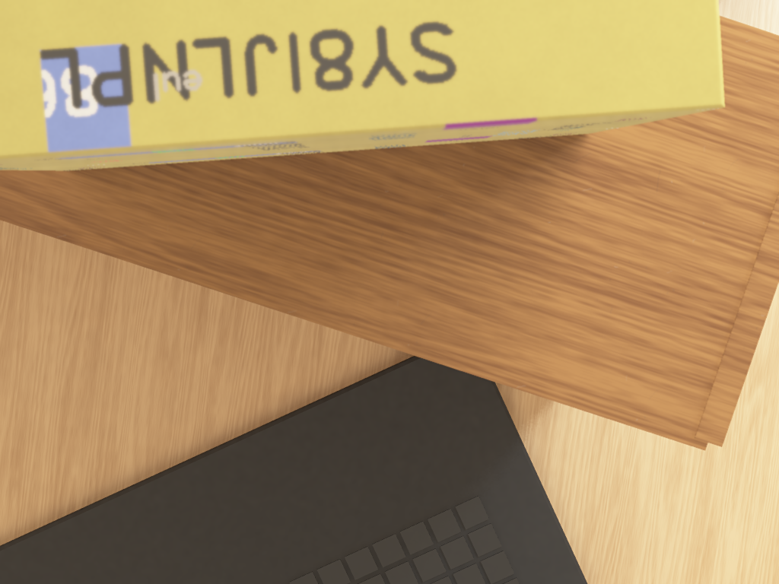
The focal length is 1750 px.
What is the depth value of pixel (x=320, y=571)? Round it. Approximately 1.09 m.
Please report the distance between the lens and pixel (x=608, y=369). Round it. Approximately 0.70 m.
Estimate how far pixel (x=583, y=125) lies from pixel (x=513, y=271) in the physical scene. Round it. Approximately 0.19 m.
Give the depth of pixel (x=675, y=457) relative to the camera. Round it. Approximately 1.10 m.
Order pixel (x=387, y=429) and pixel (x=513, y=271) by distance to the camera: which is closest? Pixel (x=513, y=271).
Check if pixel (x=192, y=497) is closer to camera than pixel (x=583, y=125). No.
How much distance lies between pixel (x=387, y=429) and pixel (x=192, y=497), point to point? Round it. Approximately 0.13 m.
